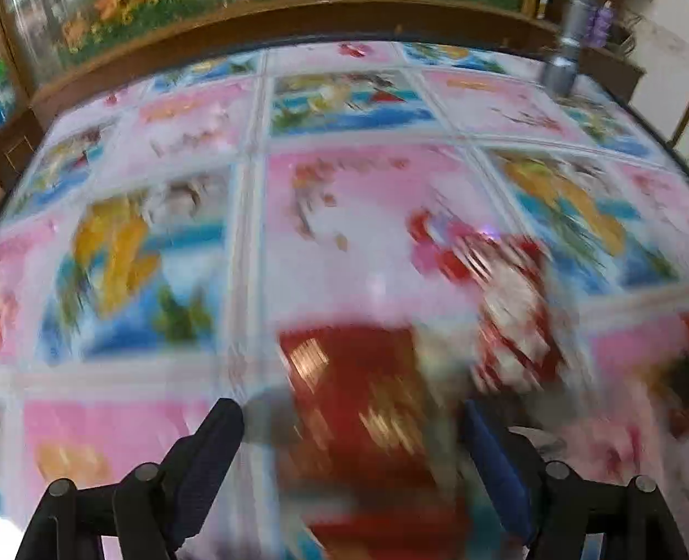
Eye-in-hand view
**Question:** Pixel (x=508, y=142) is how far from the camera? Answer in meters. Answer in JSON.
**Answer:** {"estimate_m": 0.220}

**Question:** For pixel (x=356, y=99) and pixel (x=243, y=405), how much farther from the camera is the first? Answer in meters. Answer in JSON.
**Answer:** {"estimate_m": 0.134}

**Question:** How far away from the viewer does pixel (x=593, y=371) sit? Answer in meters. Answer in JSON.
**Answer:** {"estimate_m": 0.120}

**Question:** distance between pixel (x=573, y=152) and pixel (x=356, y=99)? Answer in meters. Answer in JSON.
**Answer:** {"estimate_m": 0.186}

**Question:** Estimate the distance between the camera and pixel (x=573, y=152). Answer in meters. Answer in JSON.
**Answer:** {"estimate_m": 0.222}

**Question:** Which of pixel (x=396, y=289) and pixel (x=258, y=396) is at the front, depth-wise? Answer in JSON.
**Answer:** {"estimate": "pixel (x=258, y=396)"}

**Question:** Estimate the distance that separates pixel (x=508, y=142) and pixel (x=258, y=396). Answer in meters. Answer in JSON.
**Answer:** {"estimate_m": 0.238}

